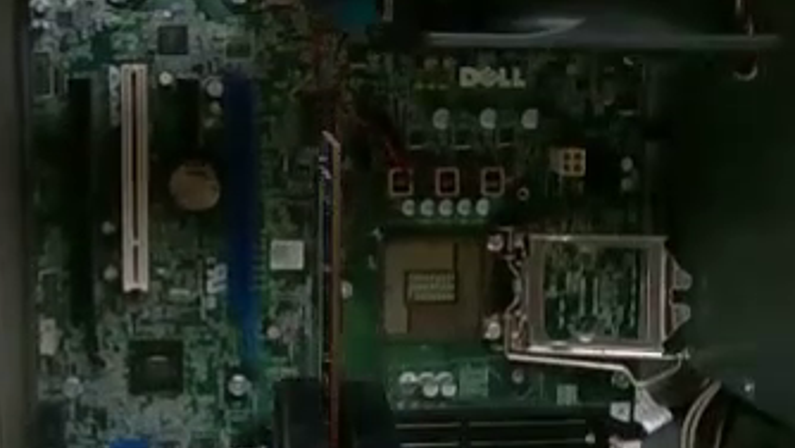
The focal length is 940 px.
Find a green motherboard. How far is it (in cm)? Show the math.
Location: (191, 96)
Edge pixels: (34, 227), (653, 227)
Apparent span = 653 - 34 = 619 px
Actual span ≈ 24.7 cm
Distance = focal length · actual span / apparent span = 940 · 24.7 / 619 = 37.5 cm
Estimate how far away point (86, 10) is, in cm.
36.1
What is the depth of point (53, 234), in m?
0.368
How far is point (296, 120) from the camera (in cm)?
36.9
